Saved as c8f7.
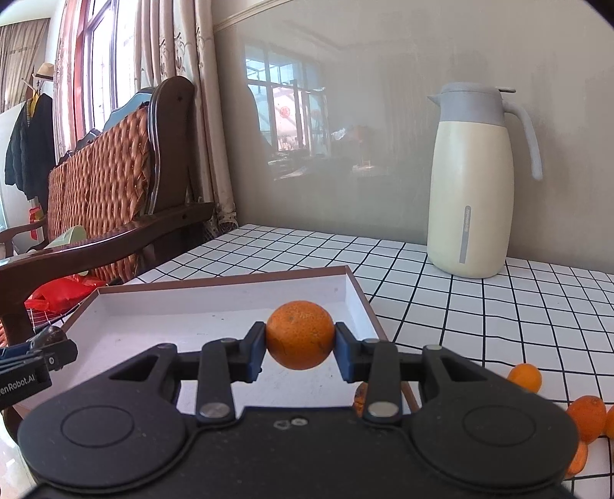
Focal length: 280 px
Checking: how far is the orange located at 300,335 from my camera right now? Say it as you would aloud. Twelve centimetres.
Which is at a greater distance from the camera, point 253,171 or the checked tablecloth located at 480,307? Point 253,171.
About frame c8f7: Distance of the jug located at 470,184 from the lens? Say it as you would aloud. Thirty-one centimetres.
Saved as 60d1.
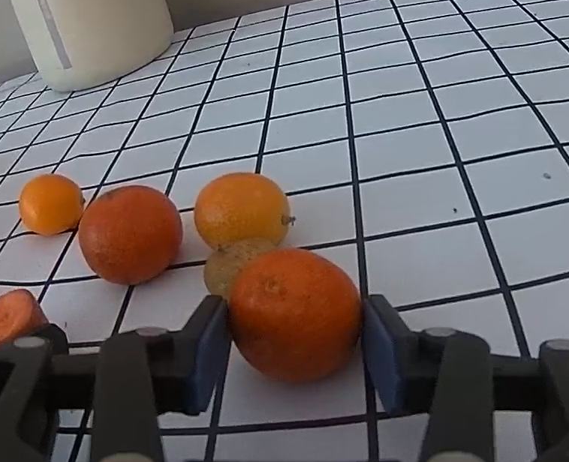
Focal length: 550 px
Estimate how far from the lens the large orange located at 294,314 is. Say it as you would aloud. Thirteen centimetres.
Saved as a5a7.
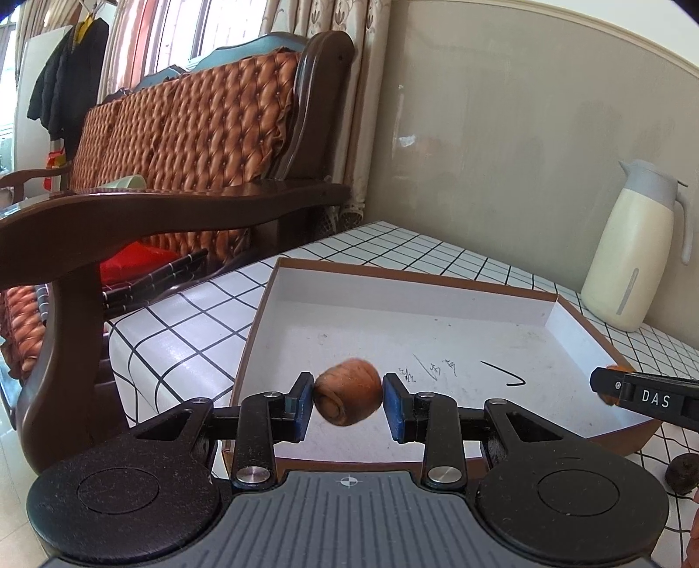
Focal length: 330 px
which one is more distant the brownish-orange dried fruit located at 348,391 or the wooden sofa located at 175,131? The wooden sofa.
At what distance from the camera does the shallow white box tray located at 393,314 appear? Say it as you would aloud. Thirty-three centimetres.
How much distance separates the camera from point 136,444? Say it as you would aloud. Six centimetres.
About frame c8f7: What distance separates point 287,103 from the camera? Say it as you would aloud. Fifty-five centimetres.
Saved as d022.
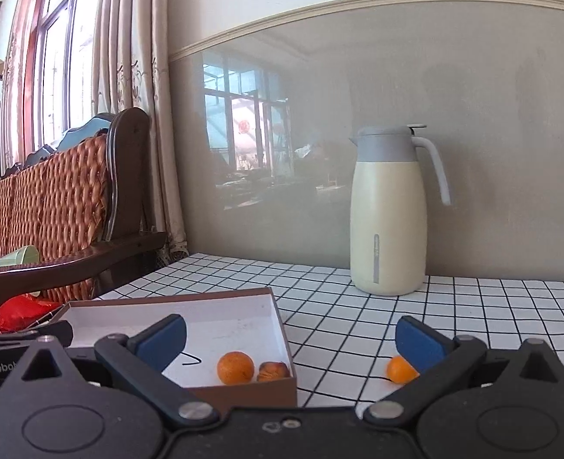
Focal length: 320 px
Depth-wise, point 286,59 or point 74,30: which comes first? Point 286,59.
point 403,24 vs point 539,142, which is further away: Point 403,24.
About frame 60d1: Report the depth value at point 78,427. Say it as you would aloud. Sixteen centimetres.
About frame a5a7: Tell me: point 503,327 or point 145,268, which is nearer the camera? Point 503,327.
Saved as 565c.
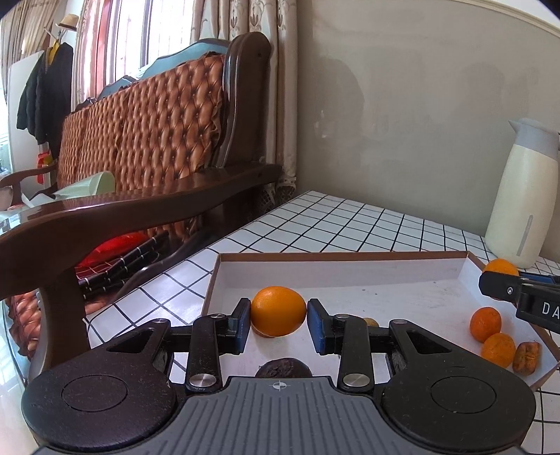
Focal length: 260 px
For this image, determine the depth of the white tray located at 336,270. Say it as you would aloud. Twenty-nine centimetres.
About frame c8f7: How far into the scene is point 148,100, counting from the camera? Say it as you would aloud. Sixty-one centimetres.
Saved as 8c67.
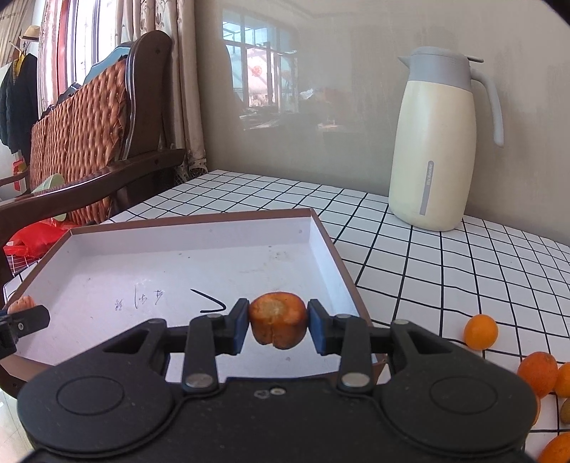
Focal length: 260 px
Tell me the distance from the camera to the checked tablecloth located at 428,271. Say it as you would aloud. Twenty-seven centimetres.
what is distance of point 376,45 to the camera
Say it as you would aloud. Thirty-seven centimetres.
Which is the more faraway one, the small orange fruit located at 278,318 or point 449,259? Point 449,259.
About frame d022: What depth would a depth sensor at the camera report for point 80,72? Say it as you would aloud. One hundred twenty-five centimetres.
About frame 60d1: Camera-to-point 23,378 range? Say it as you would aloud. Eight centimetres.
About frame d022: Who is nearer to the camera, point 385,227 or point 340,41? Point 385,227.
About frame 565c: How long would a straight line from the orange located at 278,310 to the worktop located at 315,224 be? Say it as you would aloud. Thirty-four centimetres.
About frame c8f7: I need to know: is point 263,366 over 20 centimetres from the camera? Yes.
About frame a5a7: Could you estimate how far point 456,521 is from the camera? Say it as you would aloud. Five centimetres.
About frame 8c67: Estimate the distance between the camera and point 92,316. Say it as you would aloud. Twenty-one centimetres.
